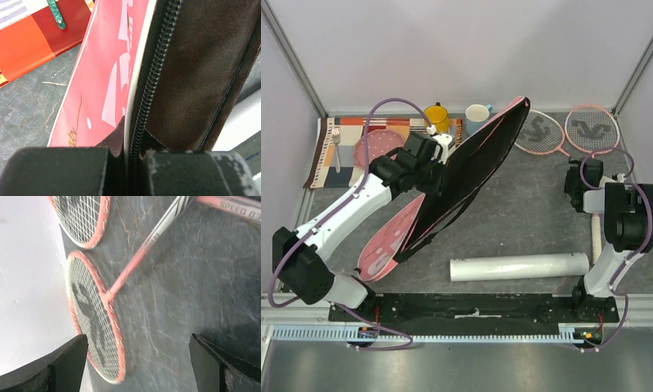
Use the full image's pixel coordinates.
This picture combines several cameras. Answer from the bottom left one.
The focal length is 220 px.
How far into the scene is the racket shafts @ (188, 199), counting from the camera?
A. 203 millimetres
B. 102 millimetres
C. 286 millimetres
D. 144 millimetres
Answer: B
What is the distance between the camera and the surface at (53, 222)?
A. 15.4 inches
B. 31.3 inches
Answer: A
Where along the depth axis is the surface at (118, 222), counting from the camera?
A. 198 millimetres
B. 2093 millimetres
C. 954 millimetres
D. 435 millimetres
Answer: A
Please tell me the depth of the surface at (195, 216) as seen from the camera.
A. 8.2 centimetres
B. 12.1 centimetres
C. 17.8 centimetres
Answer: B
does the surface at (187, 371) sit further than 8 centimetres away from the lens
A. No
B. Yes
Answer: B
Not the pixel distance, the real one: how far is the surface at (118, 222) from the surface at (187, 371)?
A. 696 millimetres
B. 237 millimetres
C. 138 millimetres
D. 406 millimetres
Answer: C
